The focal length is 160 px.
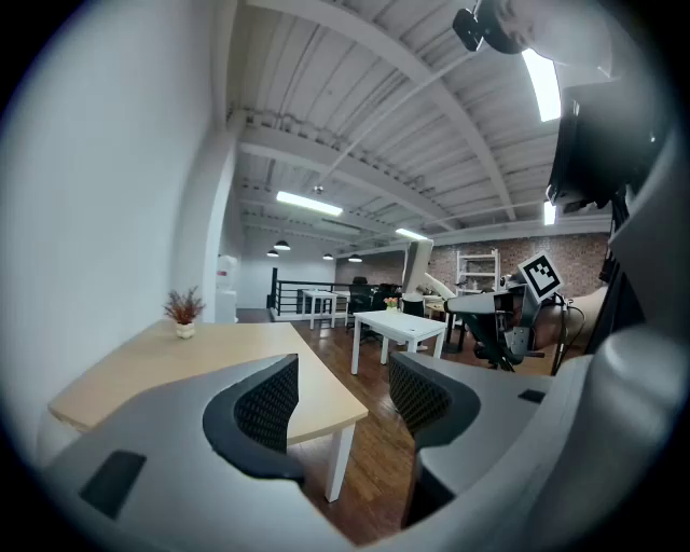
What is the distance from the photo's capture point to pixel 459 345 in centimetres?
233.8

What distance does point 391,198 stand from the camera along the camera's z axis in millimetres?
2715

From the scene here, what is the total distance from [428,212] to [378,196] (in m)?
1.13

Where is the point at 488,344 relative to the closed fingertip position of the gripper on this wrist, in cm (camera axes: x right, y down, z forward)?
(21.1, 5.3, 7.8)

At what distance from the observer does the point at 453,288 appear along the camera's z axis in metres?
4.29

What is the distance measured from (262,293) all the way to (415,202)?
18.731ft

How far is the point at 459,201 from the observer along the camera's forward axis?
2.95 meters

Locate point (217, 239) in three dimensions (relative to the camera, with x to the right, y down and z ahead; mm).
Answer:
(-1389, -383, 1492)

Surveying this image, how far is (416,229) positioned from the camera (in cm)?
492.7

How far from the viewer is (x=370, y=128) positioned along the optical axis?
4.028ft

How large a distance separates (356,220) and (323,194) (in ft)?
4.58

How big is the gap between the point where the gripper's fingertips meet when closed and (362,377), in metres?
2.08

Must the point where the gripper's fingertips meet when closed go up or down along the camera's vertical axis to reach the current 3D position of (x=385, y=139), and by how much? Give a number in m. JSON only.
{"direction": "up", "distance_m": 1.811}

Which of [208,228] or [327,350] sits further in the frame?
[327,350]

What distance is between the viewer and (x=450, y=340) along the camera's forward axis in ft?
9.28

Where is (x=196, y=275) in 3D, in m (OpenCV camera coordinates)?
(-1.278, 0.005, 1.123)

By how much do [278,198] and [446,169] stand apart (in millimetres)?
2745

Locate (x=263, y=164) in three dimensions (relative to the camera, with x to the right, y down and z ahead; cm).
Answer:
(-136.2, -186.2, 226.4)

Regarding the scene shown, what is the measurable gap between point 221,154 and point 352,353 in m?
3.04

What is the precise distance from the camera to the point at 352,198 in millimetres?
3548

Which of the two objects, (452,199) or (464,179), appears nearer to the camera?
(464,179)

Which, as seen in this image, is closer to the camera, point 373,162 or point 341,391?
point 341,391

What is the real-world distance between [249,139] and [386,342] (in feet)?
9.89

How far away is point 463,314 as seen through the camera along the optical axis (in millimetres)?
210

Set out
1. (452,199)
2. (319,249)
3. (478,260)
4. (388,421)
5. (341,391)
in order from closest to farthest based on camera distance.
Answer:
(341,391) → (388,421) → (452,199) → (478,260) → (319,249)

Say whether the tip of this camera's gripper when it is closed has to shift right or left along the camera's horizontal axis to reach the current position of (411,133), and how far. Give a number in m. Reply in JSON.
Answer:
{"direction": "right", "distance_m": 0.807}

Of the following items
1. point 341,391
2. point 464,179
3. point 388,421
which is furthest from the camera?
point 464,179
